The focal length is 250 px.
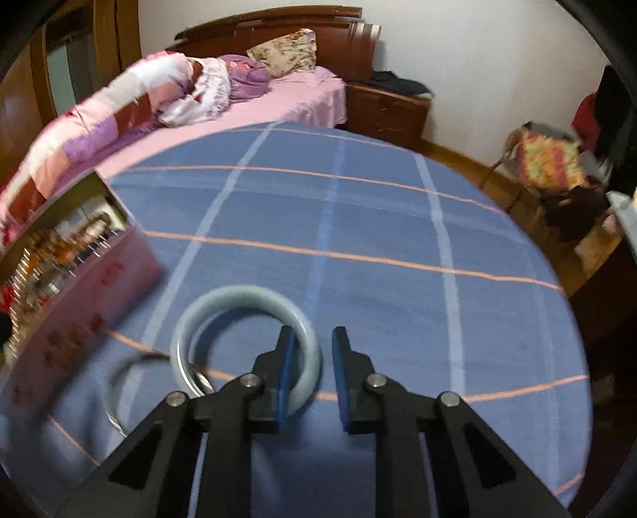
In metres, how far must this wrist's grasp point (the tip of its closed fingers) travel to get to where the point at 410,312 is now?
0.06

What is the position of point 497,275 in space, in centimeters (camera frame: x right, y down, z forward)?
(14.6, 0.2, 15.0)

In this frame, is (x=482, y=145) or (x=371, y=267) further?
(x=482, y=145)

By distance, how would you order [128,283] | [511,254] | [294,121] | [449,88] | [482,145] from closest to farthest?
[128,283]
[511,254]
[294,121]
[449,88]
[482,145]

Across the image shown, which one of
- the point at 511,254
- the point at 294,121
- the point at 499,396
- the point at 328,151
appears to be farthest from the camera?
the point at 294,121

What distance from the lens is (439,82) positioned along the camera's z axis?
1.16m

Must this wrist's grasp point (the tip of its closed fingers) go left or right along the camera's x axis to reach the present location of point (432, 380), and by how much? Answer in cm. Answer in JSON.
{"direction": "right", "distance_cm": 6.6}

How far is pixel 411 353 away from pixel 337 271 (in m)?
0.07

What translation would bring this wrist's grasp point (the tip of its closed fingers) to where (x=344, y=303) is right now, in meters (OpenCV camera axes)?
(0.019, -0.018, 0.012)

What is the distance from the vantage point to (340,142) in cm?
25.2

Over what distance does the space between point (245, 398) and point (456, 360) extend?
11.8 cm

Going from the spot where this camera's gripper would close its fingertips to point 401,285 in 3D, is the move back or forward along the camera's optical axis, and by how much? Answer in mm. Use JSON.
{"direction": "forward", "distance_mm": 19}

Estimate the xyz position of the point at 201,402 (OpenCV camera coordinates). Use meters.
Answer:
(-0.038, 0.045, 0.070)

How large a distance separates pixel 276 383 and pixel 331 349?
1.69 inches

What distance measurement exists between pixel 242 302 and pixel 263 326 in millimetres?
18

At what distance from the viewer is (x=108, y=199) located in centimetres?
18.7

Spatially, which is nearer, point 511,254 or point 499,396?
point 499,396

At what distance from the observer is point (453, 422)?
0.05m

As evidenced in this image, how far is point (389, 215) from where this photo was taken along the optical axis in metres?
0.18

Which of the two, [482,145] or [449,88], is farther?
[482,145]

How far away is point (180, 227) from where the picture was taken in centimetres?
17.6

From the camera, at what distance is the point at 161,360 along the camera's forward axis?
4.54 inches

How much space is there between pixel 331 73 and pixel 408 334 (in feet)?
5.61

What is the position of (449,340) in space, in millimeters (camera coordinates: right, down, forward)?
(83, 41, 126)

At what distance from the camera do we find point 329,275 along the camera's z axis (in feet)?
0.50

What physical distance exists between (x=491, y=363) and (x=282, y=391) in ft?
0.42

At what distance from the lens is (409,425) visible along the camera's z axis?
2.15 inches
